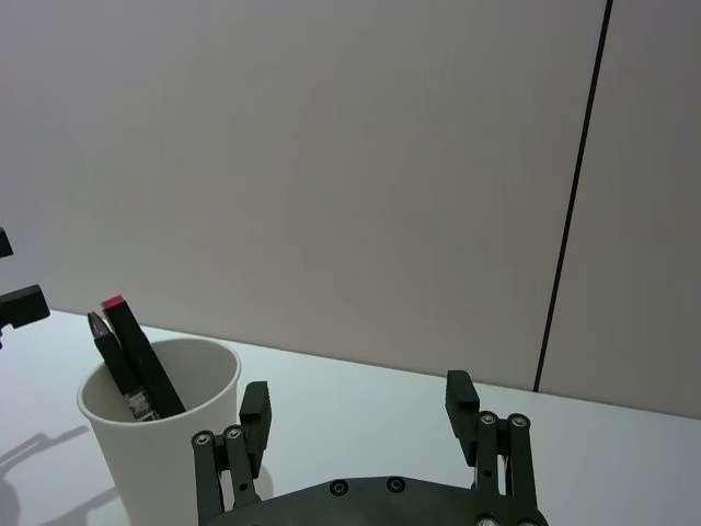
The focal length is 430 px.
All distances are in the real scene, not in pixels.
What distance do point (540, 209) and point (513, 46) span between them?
0.134 metres

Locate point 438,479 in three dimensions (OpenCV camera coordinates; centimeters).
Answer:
(6.9, 16.3, 32.4)

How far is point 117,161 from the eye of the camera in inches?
18.33

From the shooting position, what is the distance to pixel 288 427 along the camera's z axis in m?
0.374

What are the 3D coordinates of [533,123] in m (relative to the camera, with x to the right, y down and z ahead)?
(0.151, -0.114, 0.348)

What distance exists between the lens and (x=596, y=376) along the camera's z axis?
1.349 ft

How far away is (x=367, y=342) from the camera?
467 millimetres

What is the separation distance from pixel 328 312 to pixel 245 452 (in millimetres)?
335

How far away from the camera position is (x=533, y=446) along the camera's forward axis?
0.353 m

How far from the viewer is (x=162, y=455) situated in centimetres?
22.9

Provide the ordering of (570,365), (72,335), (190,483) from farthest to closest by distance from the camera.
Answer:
(72,335) > (570,365) > (190,483)

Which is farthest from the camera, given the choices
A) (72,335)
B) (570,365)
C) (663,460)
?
(72,335)

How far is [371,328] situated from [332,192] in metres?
0.150

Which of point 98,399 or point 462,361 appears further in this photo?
point 462,361

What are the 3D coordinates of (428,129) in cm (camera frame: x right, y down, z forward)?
(7.0, -11.6, 37.2)

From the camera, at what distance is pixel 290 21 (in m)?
0.369

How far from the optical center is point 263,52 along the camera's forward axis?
15.15 inches

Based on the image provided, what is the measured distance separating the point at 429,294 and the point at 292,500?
34.3cm

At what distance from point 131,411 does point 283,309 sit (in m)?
0.221

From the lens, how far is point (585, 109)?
33.5 cm

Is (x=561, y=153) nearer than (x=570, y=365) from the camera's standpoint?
Yes

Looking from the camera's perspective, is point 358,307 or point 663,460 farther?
point 358,307

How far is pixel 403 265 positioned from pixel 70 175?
0.390 meters
